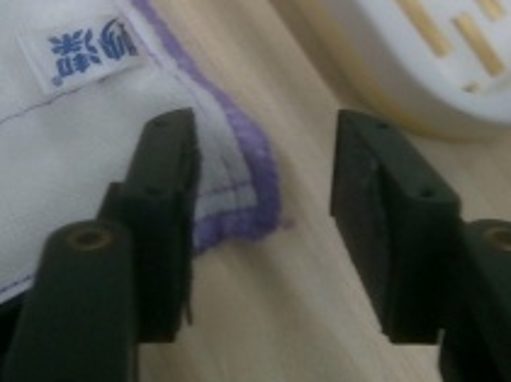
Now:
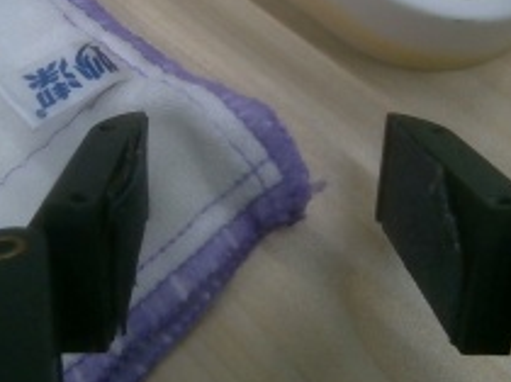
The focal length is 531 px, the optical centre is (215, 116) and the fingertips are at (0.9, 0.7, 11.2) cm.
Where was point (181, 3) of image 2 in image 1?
out of view
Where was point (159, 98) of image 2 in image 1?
[168, 94]
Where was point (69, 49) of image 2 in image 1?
[97, 21]
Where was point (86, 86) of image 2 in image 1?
[105, 64]
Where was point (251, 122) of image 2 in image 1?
[246, 146]
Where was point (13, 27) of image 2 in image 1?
out of view
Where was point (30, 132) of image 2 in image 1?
[37, 89]
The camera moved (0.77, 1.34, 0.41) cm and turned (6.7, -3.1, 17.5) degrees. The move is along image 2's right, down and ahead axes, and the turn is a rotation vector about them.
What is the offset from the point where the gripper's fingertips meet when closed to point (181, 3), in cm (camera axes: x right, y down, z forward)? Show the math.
Same point in image 1: out of view, so can't triangulate
Depth ≈ 13.8 cm
Right of the camera = (x - centre x) * depth / focal length = (181 - 215) * 13.8 / 531 = -0.9 cm
Down from the camera = (y - centre y) * depth / focal length = (3 - 116) * 13.8 / 531 = -2.9 cm
Offset = (right, down, depth) - fingertips = (-0.9, -2.9, 13.8) - (0.9, 0.7, 11.2) = (-1.8, -3.6, 2.6) cm
Would closing now pinch that exact spot? no
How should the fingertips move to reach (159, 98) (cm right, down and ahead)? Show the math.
Same point in image 1: (168, 94)
Lens distortion: small
Corrected for the turn = (168, 94) rotated by (-6.7, 3.1, -17.5) degrees = (201, 166)
Parallax in y = 166 - 98 = 68 px
Pixels from centre = 166 - 116 = 50 px
Depth = (focal length * move down - pixels from centre * move ahead) / parallax = (531 * 1.34 - 50 * 0.41) / 68 = (711.54 - 20.5) / 68 = 691.04 / 68 = 10.2 cm
Right of the camera = (x - centre x) * depth / focal length = (159 - 215) * 10.2 / 531 = -1.1 cm
Down from the camera = (y - centre y) * depth / focal length = (98 - 116) * 10.2 / 531 = -0.3 cm
Offset = (right, down, depth) - fingertips = (-1.1, -0.3, 10.2) - (0.9, 0.7, 11.2) = (-2.0, -1.0, -1.0) cm
Would closing now pinch that exact spot? maybe
